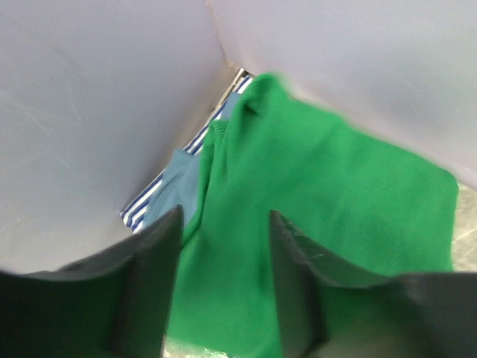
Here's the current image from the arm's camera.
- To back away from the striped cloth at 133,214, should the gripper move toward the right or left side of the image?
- right
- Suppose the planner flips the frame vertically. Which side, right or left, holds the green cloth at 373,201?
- right
